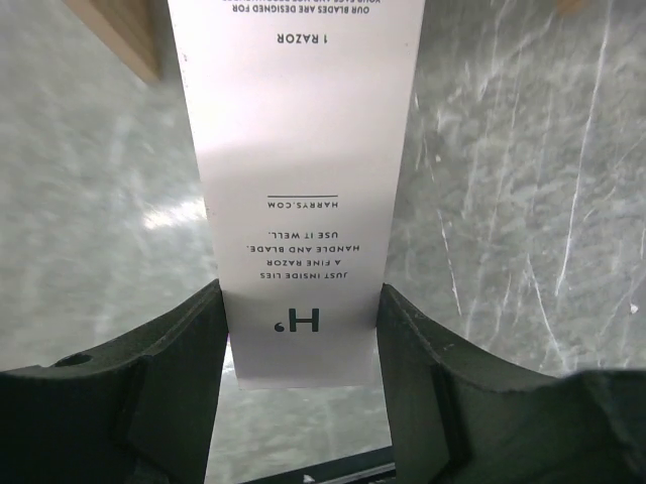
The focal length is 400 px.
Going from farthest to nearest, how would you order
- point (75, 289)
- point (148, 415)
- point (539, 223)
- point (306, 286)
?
point (539, 223)
point (75, 289)
point (306, 286)
point (148, 415)

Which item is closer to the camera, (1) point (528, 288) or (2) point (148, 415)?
(2) point (148, 415)

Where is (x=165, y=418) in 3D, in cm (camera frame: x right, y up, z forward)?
(-3.3, -3.7, 8.4)

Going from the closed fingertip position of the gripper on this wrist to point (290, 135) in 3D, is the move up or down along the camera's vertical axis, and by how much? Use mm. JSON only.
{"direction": "up", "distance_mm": 47}

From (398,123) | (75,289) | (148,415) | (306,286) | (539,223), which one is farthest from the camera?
(539,223)

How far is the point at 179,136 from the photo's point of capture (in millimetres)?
349

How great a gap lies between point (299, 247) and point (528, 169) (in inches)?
12.81

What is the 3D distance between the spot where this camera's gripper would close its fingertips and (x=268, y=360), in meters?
0.034

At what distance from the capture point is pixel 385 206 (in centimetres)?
12.0

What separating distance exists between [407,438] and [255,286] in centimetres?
6.8

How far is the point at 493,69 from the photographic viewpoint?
367 mm

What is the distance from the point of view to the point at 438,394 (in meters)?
0.069

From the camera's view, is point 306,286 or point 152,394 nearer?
point 152,394

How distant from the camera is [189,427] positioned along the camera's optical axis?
9.9 cm

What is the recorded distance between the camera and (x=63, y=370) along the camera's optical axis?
0.067m

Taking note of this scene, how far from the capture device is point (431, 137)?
0.364 metres

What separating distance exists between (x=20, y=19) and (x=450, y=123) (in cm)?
38.8

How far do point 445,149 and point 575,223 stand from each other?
0.146m

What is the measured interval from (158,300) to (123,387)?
1.009 feet

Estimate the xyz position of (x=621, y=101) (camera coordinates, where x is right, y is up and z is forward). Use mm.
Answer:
(288, 138, 376)

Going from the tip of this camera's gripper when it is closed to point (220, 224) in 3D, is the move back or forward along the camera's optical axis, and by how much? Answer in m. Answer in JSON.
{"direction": "back", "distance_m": 0.026}

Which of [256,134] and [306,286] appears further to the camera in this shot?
[306,286]

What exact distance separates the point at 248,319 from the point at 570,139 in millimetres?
373

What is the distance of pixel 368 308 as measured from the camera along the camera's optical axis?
0.469ft

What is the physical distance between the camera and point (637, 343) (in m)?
0.384

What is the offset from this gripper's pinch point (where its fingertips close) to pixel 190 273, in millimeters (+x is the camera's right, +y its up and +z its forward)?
(-112, -8, 204)

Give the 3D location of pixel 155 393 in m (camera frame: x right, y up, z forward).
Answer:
(-0.033, -0.030, 0.079)
